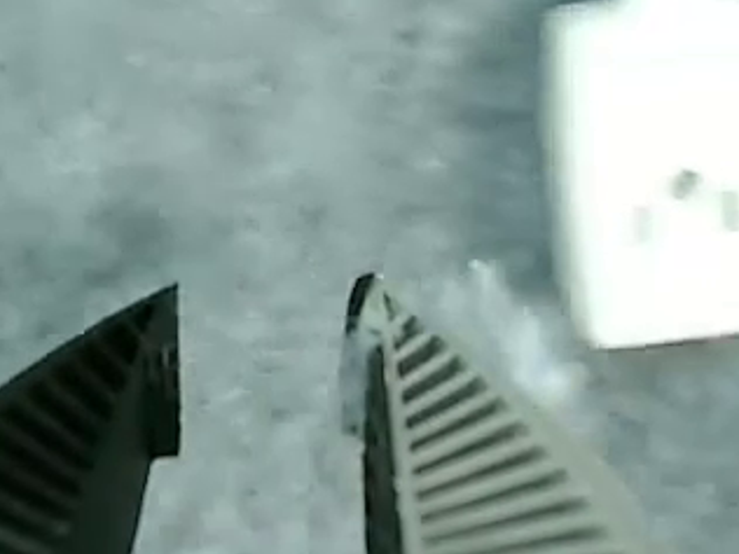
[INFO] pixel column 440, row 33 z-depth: 0.161 metres
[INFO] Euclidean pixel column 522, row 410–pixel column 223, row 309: 0.082 metres
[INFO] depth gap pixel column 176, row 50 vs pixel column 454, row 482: 0.064 metres
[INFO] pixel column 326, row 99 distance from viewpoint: 0.165 metres
